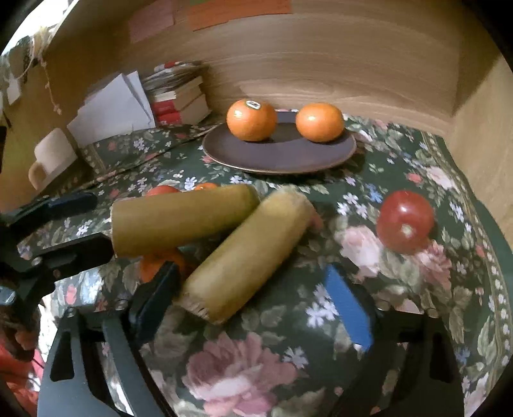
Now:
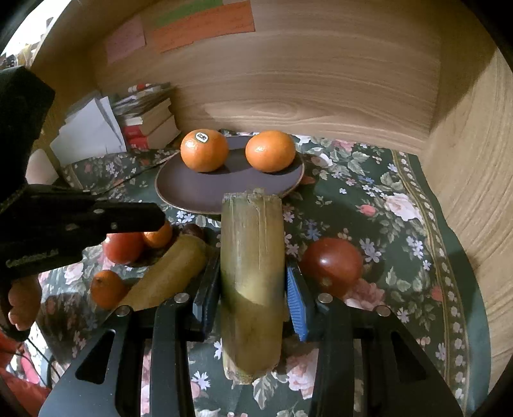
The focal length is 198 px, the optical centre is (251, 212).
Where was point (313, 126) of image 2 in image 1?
[349, 105]
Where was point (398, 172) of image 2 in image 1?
[429, 150]
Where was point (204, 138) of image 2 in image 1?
[256, 105]
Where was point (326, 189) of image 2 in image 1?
[375, 159]
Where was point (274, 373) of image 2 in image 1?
hidden
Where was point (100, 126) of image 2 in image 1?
[126, 102]
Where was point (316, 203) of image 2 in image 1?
[371, 170]
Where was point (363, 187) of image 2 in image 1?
[404, 160]
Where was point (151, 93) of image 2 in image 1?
[185, 68]
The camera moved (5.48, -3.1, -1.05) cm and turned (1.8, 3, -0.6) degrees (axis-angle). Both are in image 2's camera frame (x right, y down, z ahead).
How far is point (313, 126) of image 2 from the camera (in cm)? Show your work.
In image 1: (349, 105)
Lens distortion: too large to triangulate
Depth by eye ≈ 31.6 cm
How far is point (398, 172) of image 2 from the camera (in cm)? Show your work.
In image 1: (429, 150)
Lens distortion: too large to triangulate
Depth by eye ≈ 25.3 cm
